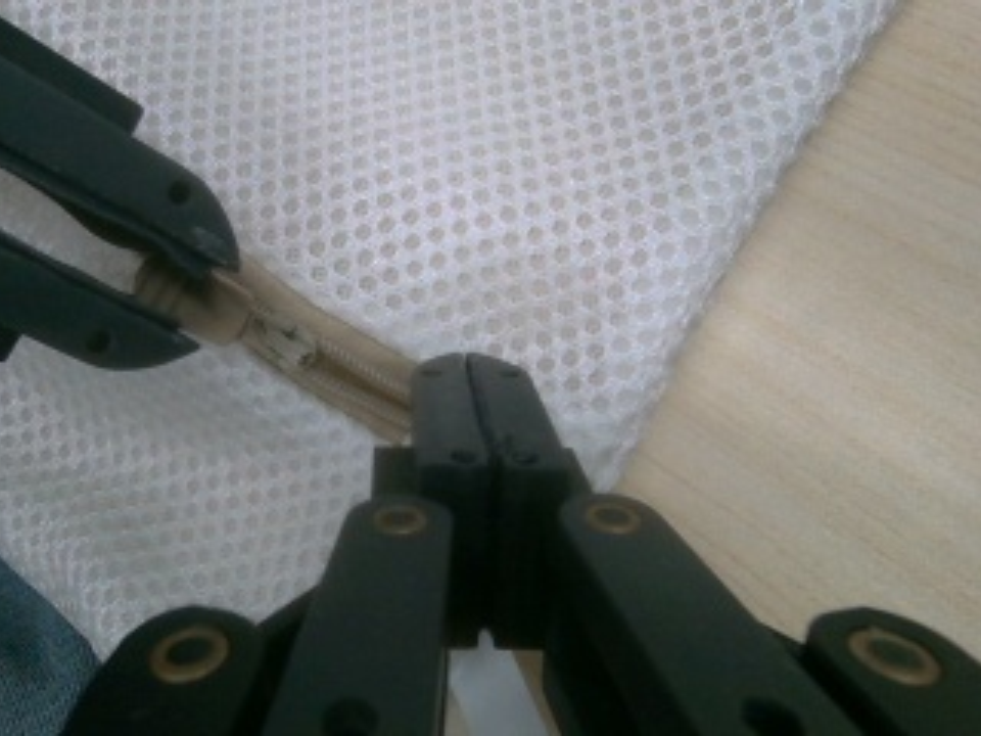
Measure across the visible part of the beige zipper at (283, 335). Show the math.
Actual size ≈ 1.3 cm
Opposite edges: (269, 362), (304, 297)
Apparent size = √((304 − 269)² + (362 − 297)²) = 74 px
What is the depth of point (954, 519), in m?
0.10
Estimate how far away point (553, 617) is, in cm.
6.8
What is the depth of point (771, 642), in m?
0.05
